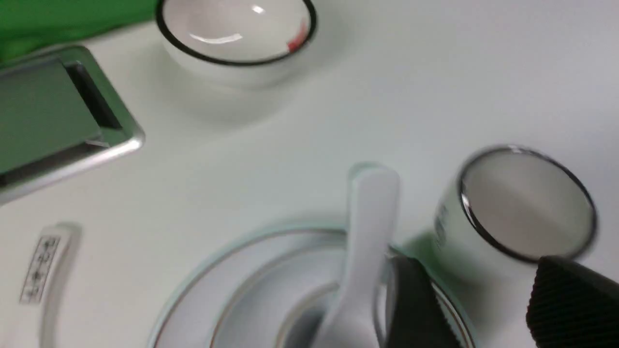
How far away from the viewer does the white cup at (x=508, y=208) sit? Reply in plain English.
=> About 22.3 centimetres.
